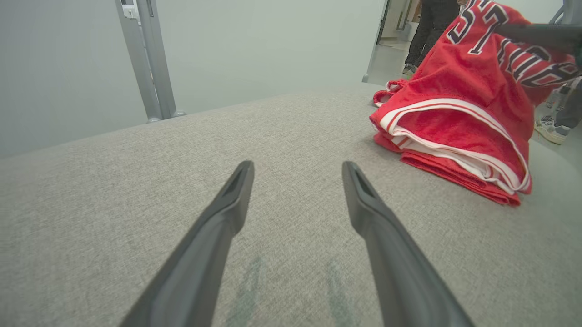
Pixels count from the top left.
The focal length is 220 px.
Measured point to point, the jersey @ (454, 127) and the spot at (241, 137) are 24 centimetres apart.
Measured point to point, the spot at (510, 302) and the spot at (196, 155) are 28 centimetres apart.
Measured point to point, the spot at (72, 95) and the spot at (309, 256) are 58 centimetres apart.
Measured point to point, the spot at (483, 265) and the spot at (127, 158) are 32 centimetres apart.
